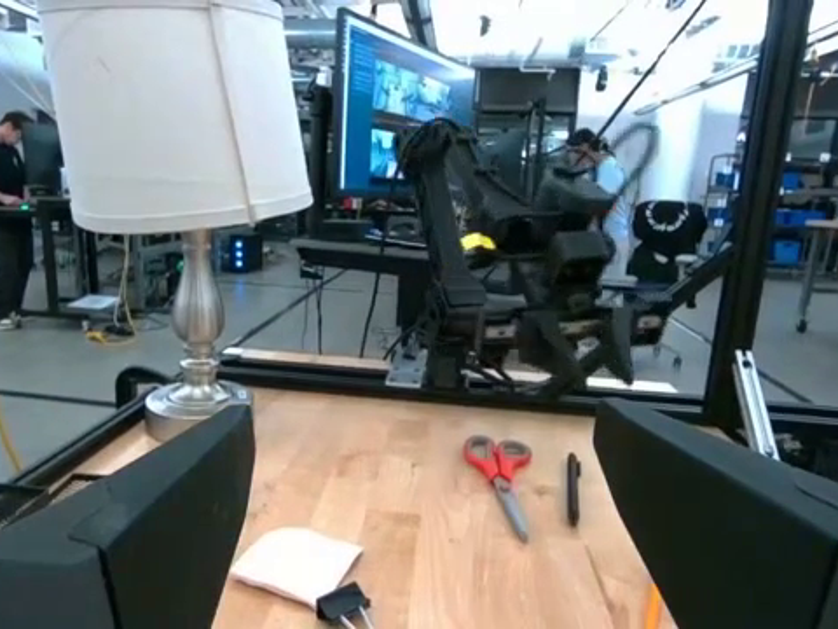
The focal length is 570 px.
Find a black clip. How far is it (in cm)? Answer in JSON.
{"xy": [343, 603], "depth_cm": 37.9}
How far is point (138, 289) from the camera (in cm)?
458.9
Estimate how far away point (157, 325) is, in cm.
433.5
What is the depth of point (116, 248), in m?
4.927
